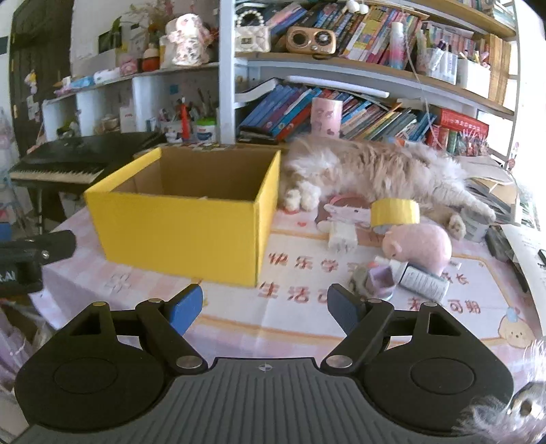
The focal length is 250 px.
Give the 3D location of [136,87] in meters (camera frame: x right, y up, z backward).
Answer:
(-0.481, 0.526, -0.774)

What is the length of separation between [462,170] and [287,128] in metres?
0.529

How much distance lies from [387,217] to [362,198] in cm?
18.4

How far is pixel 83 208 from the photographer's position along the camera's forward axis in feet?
1.536

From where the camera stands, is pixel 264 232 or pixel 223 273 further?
pixel 264 232

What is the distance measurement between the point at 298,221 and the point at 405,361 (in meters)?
0.400

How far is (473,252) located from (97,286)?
64.6 centimetres

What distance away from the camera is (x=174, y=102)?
0.975m

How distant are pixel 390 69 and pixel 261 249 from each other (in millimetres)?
612

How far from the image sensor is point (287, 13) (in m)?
0.549

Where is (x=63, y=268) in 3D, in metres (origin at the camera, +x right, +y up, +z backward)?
(-0.315, -0.067, -0.306)

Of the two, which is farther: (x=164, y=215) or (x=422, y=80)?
(x=422, y=80)

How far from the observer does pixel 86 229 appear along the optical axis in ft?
1.322

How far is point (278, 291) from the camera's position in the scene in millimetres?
304

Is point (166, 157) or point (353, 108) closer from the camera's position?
point (166, 157)

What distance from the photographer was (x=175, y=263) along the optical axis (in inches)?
12.01

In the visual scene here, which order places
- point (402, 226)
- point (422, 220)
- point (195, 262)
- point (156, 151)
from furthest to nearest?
point (422, 220)
point (156, 151)
point (402, 226)
point (195, 262)

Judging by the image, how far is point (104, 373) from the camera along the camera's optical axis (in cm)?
4.6

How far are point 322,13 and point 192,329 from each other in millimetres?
824

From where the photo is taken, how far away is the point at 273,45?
61.7 centimetres

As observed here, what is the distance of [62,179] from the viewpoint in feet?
2.021

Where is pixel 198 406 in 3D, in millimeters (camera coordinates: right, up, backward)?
(-13, -37, -41)

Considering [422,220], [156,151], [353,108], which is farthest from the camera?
[353,108]
